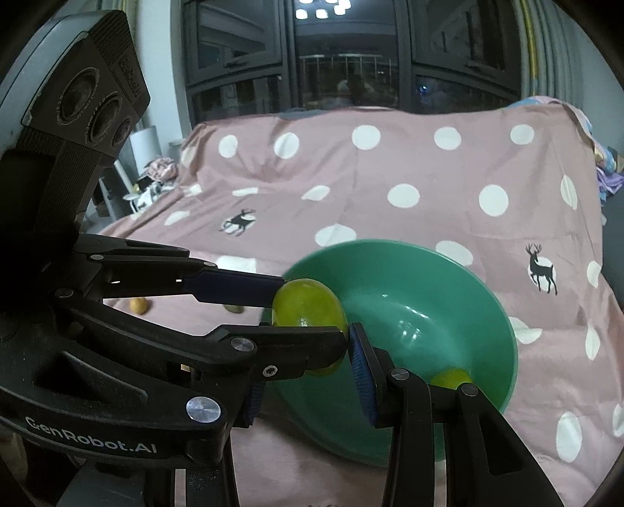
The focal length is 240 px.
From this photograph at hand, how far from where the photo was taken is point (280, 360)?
0.078 metres

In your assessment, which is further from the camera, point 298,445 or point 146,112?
point 146,112

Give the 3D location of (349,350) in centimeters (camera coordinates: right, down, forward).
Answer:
(1.9, 3.9, 10.8)

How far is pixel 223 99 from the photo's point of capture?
1106 millimetres

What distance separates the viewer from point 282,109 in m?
1.054

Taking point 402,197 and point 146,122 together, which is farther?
point 146,122

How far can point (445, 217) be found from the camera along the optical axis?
418 millimetres

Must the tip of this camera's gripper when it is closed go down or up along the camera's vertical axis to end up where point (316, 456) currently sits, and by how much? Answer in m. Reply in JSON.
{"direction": "down", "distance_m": 0.090}

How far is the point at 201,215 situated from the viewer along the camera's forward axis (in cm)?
50.3

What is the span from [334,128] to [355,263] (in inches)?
17.37

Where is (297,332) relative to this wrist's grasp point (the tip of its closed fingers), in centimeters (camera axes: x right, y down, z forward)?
(-0.6, -1.3, -4.3)

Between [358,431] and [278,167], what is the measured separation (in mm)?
602

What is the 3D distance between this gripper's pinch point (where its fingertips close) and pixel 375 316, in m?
0.151

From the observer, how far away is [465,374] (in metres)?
0.162

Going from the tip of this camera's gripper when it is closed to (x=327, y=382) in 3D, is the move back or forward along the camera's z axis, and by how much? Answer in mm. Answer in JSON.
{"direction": "forward", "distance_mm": 61}

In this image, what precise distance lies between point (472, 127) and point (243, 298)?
0.612m

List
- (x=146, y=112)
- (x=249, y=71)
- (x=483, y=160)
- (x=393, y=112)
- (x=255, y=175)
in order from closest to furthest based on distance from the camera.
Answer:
(x=483, y=160) < (x=393, y=112) < (x=255, y=175) < (x=249, y=71) < (x=146, y=112)

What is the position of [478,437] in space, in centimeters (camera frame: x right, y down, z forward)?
(4.9, 5.0, 4.3)

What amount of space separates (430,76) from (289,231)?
111.5 cm

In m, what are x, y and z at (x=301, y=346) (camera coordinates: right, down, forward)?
(-0.003, 0.030, 0.087)

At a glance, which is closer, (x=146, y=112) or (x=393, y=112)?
(x=393, y=112)

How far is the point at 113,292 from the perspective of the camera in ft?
0.285

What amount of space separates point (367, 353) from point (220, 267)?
276 millimetres

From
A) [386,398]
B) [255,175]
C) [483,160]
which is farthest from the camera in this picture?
[255,175]

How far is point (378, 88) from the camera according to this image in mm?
939

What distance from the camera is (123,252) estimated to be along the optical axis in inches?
3.87

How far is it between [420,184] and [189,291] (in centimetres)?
50.4
